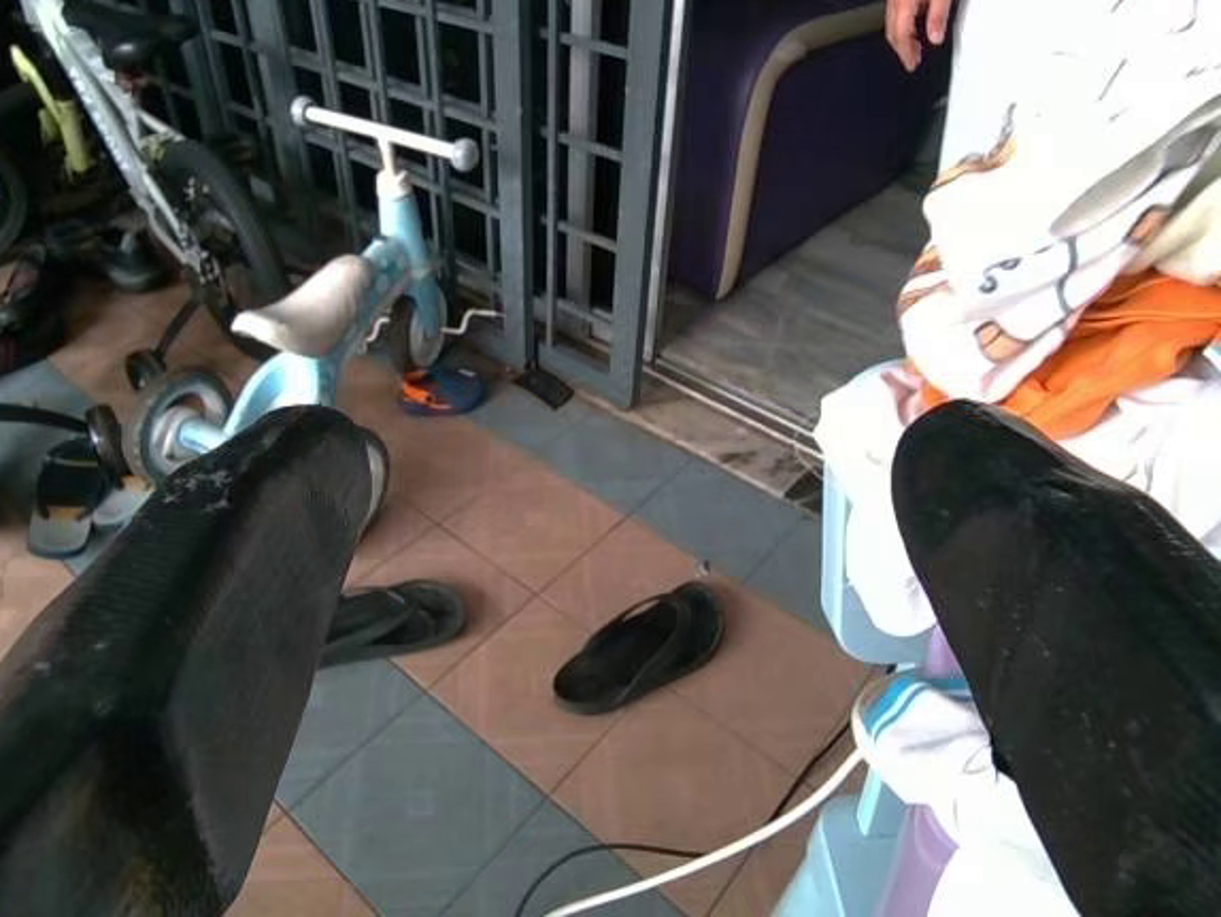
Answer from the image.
In this image, is the slipper at column 639, row 645 narrower than 6 cm? True or false? -> False.
From the image, estimate how long the slipper at column 639, row 645 really is. -> Roughly 23.1 cm.
Distance of the slipper at column 639, row 645 from the lens? -> Roughly 98.2 cm.
